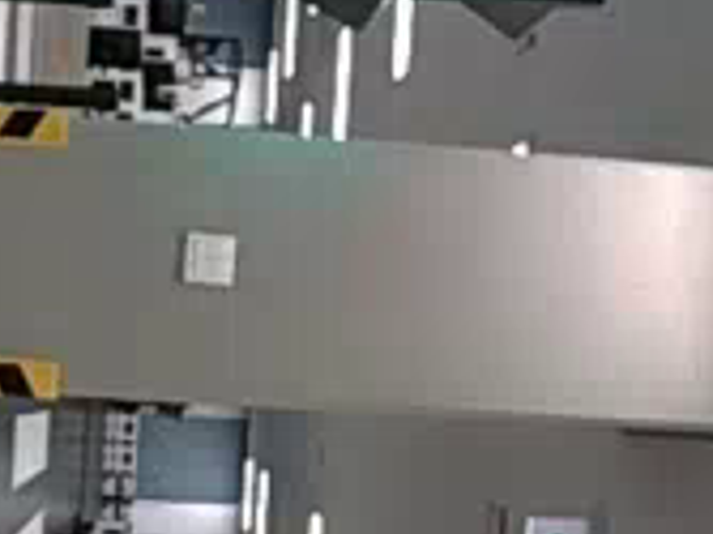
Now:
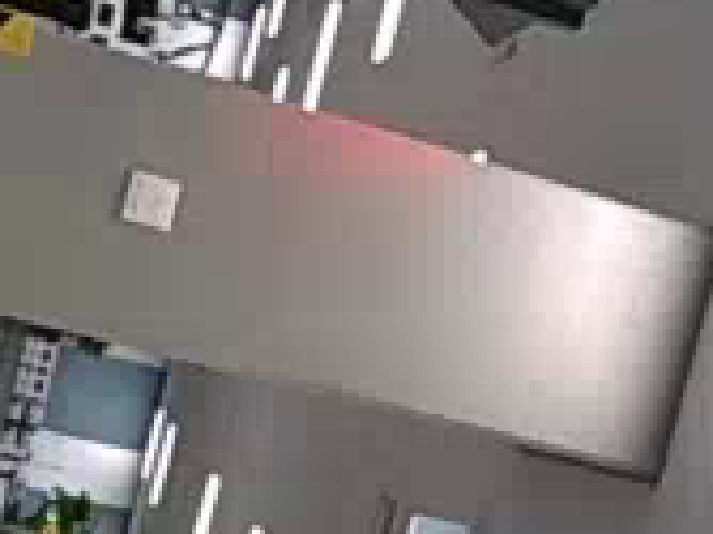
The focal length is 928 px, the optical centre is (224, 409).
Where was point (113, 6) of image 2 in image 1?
[132, 81]
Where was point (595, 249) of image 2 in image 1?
[661, 215]
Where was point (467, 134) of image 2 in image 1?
[501, 131]
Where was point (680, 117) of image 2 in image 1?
out of view
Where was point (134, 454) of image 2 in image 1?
[232, 508]
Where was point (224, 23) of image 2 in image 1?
[240, 74]
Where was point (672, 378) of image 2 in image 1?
out of view
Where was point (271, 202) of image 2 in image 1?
[325, 237]
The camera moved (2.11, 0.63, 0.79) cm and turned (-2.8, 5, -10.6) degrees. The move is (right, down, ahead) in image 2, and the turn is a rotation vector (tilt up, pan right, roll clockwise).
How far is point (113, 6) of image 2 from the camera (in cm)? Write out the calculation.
Same point in image 1: (132, 81)
Lens distortion: small
Corrected for the turn = (132, 81) rotated by (2.8, -5, 10.6) degrees = (116, 6)
Shift in x = 116 - 113 = 3 px, too small to triangulate
Estimated depth ≈ 742.1 cm
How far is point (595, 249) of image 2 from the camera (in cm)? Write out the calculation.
Same point in image 1: (661, 215)
Lens distortion: small
Corrected for the turn = (661, 215) rotated by (2.8, -5, 10.6) degrees = (601, 250)
Shift in x = 601 - 595 = 6 px, too small to triangulate
Estimated depth ≈ 242.2 cm
